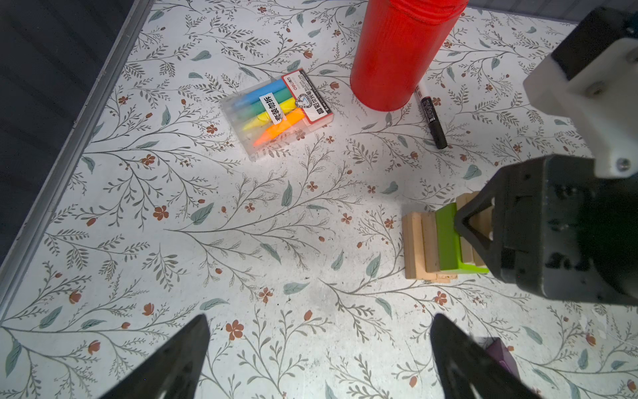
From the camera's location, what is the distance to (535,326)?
0.276 meters

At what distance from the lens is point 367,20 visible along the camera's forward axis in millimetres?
283

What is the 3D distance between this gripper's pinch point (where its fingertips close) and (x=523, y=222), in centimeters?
12.7

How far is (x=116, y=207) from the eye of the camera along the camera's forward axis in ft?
0.931

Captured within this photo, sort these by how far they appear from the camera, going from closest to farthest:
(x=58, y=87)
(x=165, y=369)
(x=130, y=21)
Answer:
(x=165, y=369) < (x=58, y=87) < (x=130, y=21)

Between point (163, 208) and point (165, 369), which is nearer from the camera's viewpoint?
point (165, 369)

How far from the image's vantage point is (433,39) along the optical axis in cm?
26.1

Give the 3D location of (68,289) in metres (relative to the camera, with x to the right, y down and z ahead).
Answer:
(-0.282, 0.094, 0.252)

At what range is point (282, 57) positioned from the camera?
0.381 metres

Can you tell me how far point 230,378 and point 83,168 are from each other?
31.2 cm

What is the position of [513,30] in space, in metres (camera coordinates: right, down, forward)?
(0.386, -0.314, 0.446)

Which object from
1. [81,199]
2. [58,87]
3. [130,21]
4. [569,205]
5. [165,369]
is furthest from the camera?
[130,21]

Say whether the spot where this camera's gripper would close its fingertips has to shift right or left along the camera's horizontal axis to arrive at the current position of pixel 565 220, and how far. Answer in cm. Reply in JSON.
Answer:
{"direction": "right", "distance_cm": 12.4}

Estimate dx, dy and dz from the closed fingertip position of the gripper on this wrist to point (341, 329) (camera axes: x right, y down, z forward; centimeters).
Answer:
(2.6, 8.9, 16.5)

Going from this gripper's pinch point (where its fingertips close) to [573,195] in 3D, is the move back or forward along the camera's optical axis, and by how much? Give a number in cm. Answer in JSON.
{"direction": "forward", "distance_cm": 1.9}

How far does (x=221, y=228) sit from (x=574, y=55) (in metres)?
0.335

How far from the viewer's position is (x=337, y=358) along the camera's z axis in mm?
250

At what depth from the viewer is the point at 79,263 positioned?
261 mm

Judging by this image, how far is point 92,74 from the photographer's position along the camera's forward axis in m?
0.390

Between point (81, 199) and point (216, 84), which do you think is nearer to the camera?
point (81, 199)

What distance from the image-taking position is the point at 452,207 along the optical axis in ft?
0.725

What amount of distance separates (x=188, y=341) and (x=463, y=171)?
1.241ft

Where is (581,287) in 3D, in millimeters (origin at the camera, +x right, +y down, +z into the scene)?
(129, 40, 110)

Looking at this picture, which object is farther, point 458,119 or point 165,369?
point 458,119

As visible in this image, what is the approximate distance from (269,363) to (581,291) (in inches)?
10.20

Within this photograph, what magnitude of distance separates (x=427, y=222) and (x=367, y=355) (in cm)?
15.8

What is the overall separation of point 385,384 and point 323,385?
0.069 metres
